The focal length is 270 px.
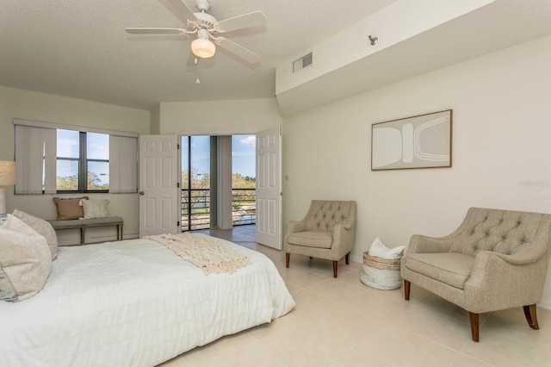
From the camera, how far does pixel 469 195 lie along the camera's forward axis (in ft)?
8.98

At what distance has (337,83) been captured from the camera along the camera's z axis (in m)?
3.33

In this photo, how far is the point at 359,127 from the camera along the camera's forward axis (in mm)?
3756

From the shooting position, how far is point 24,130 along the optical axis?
4410mm

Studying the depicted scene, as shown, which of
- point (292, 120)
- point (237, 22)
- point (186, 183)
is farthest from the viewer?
point (186, 183)

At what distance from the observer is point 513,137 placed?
2.47 metres

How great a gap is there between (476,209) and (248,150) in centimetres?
611

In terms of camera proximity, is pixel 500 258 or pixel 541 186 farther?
pixel 541 186

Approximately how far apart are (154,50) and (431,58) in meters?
3.08

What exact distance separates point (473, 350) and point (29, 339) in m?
2.49

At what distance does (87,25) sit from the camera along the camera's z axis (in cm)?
270

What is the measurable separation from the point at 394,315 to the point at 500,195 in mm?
1538

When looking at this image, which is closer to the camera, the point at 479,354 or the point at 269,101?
the point at 479,354

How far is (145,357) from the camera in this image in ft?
4.94

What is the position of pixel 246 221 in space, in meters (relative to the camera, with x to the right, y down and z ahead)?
(-0.81, 1.08, 7.57)

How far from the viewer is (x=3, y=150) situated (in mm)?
4270

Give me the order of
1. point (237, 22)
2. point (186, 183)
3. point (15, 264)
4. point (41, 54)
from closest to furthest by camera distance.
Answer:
point (15, 264) → point (237, 22) → point (41, 54) → point (186, 183)

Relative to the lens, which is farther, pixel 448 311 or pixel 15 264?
pixel 448 311

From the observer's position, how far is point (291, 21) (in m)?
2.63

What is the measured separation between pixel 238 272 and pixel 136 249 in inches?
39.2

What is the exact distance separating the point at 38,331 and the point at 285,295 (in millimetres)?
1524

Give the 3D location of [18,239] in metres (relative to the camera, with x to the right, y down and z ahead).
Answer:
(-1.33, 0.29, 1.39)

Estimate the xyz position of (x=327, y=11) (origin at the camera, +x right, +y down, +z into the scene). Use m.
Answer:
(0.49, -1.60, 2.51)
